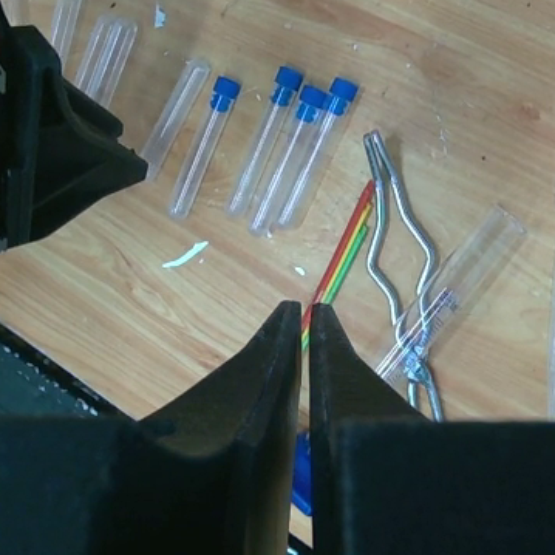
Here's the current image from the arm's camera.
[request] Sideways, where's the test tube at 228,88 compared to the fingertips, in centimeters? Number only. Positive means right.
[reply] -4.9
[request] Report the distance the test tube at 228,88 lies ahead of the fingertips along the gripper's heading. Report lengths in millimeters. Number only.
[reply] 188
